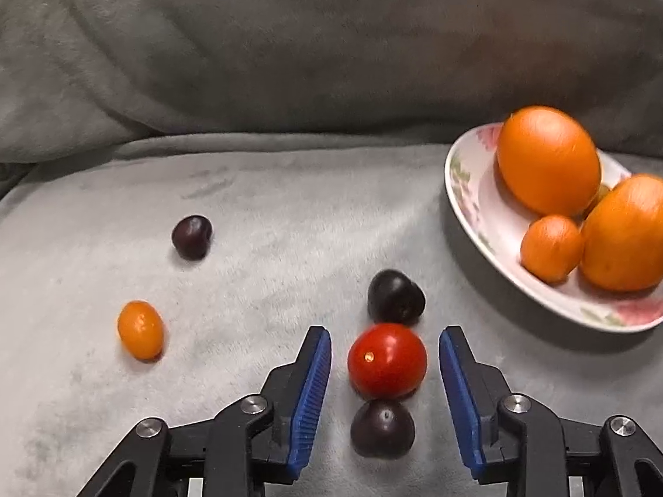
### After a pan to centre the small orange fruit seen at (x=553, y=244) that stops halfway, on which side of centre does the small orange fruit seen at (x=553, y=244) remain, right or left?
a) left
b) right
b

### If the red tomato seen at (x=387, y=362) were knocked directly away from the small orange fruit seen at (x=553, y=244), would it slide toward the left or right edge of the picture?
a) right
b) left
b

